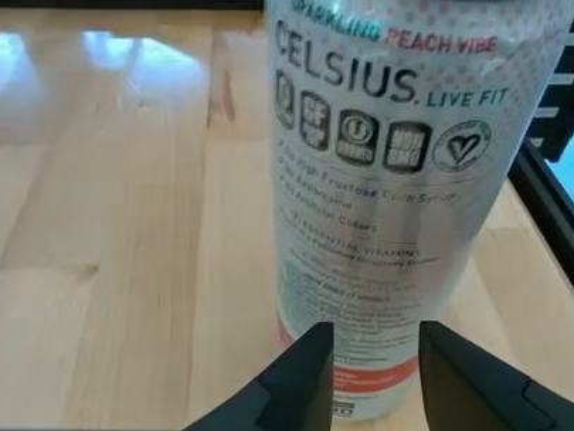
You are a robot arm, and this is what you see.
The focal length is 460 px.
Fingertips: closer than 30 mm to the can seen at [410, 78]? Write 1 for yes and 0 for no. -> 0
